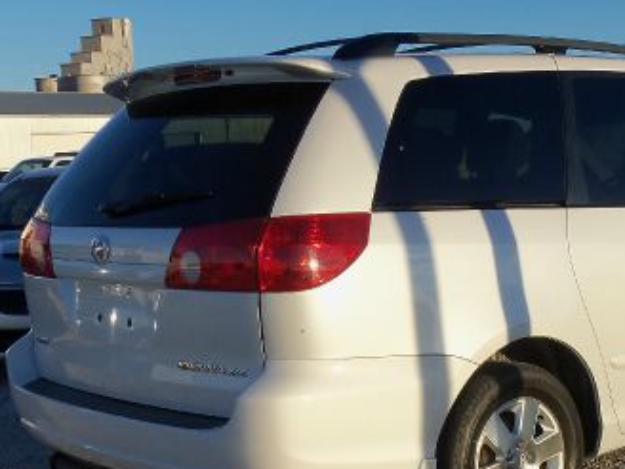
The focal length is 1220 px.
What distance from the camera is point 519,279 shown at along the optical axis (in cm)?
437

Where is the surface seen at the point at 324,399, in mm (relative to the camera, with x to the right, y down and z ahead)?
(39, 532, 3916)

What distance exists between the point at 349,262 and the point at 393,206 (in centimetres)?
30

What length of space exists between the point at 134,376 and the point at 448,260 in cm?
118

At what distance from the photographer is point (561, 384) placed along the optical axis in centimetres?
457

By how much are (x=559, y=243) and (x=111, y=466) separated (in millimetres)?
1836

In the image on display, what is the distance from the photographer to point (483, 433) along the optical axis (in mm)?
4299

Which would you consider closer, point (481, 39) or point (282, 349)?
point (282, 349)

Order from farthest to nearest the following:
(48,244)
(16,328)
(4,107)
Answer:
(4,107) → (16,328) → (48,244)

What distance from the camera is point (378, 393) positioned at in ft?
13.1

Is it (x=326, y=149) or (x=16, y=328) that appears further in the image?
(x=16, y=328)

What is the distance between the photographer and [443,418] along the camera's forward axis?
13.6 ft

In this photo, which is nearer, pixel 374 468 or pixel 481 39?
pixel 374 468

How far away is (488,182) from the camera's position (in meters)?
4.50

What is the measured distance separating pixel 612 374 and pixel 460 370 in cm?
86

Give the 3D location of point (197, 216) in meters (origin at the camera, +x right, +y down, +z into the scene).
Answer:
(-0.39, -0.06, 4.17)

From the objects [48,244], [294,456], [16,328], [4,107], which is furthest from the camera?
[4,107]

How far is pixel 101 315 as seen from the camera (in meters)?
4.47

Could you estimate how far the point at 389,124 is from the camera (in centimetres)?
429

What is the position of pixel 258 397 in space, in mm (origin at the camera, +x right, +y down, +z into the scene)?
(-174, 523, 3910)

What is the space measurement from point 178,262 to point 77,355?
2.44 feet

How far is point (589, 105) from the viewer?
492 centimetres

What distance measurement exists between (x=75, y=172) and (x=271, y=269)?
137cm
